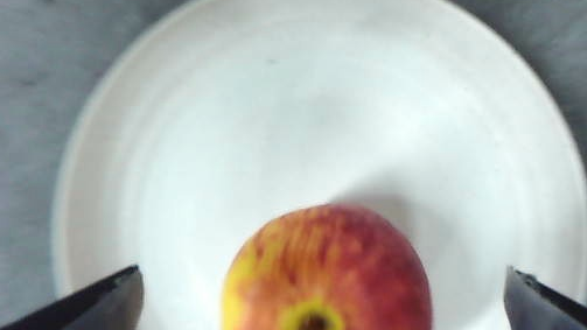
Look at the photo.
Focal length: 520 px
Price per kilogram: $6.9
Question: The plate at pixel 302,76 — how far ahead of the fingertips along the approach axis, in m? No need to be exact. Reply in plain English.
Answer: The along-axis distance from the fingertips to the plate at pixel 302,76 works out to 0.10 metres.

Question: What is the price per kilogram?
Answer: $6.9 per kilogram

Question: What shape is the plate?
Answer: Round

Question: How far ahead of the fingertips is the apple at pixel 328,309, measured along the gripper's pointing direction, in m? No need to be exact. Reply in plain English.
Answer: Counting only the direction the gripper points, the apple at pixel 328,309 is ahead of the jaw tips by 0.02 metres.

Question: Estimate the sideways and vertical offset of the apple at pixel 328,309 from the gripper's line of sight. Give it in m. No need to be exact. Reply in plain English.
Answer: Depth aside, aligning with the apple at pixel 328,309 needs a move of 0.00 metres to the left and 0.02 metres down.

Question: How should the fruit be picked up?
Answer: Grip it gently around its sides so it doesn't bruise.

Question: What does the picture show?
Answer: A red and yellow apple sits on a white plate on a grey surface, with dark gripper fingers at the lower left and right edges.

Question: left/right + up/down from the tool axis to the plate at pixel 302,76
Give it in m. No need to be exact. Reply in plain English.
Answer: The in-plane displacement between the gripper axis and the plate at pixel 302,76 amounts to 0.01 metres to the left and 0.03 metres up.

